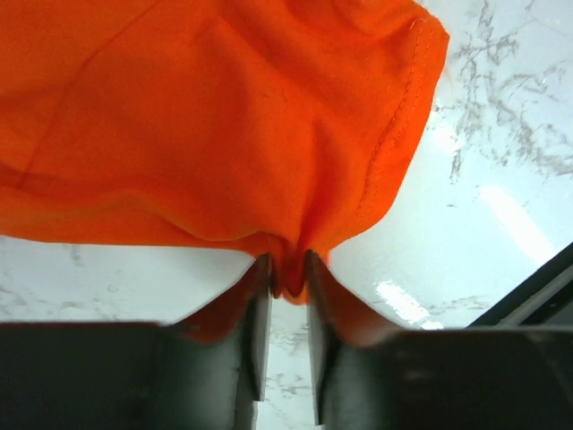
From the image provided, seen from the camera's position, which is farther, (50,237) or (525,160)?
(525,160)

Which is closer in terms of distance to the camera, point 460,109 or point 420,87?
point 420,87

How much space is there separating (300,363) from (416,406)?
0.688 ft

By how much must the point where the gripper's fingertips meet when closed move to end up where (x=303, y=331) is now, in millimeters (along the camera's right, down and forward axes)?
(9, 52, 65)

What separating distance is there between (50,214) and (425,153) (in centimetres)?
17.9

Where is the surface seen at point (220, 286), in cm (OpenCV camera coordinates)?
(-3.9, 3.9, 19.6)

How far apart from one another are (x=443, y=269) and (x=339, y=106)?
121 millimetres

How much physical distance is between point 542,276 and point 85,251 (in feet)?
0.883

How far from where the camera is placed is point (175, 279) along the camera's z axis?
0.190m

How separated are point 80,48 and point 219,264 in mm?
116

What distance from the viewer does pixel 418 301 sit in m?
0.216

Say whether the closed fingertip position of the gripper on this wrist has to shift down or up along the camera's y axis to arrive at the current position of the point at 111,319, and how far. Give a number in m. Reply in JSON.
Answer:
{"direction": "down", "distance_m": 0.039}

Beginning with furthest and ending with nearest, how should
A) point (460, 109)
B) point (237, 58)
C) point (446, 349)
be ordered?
1. point (460, 109)
2. point (237, 58)
3. point (446, 349)

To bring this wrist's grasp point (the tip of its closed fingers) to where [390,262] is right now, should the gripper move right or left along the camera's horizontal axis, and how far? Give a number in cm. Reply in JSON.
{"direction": "right", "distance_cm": 5.9}

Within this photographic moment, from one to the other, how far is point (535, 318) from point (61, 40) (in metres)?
0.308

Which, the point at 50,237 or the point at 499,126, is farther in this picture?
the point at 499,126

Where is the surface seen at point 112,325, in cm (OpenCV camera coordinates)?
(-1.8, 1.1, 3.4)

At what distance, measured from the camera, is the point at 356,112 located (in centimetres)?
15.1

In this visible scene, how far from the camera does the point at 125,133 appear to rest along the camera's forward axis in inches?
5.99

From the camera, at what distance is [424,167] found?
0.601ft

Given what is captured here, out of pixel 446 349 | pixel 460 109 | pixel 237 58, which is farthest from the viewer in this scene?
pixel 460 109

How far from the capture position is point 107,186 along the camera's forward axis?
0.156 meters

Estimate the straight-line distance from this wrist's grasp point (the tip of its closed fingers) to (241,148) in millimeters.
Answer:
52

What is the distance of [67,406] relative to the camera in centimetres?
2.9

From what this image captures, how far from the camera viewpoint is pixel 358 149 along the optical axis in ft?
0.510

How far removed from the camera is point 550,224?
8.13 inches

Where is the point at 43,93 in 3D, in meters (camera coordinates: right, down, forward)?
(-0.105, -0.052, 0.146)
